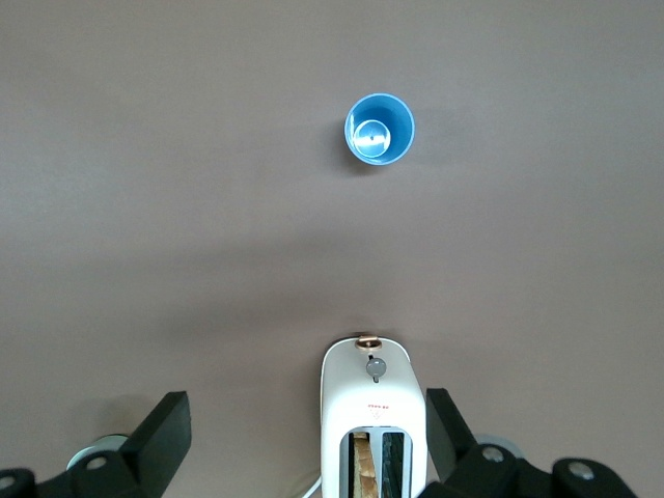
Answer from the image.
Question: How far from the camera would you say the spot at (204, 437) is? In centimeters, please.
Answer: roughly 66.5 centimeters

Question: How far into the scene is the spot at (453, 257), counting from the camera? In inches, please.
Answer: roughly 23.9 inches

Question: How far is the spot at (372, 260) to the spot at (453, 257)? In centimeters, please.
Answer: roughly 12.2 centimeters

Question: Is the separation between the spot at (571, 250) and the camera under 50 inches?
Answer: yes

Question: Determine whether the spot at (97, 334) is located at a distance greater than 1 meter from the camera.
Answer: no

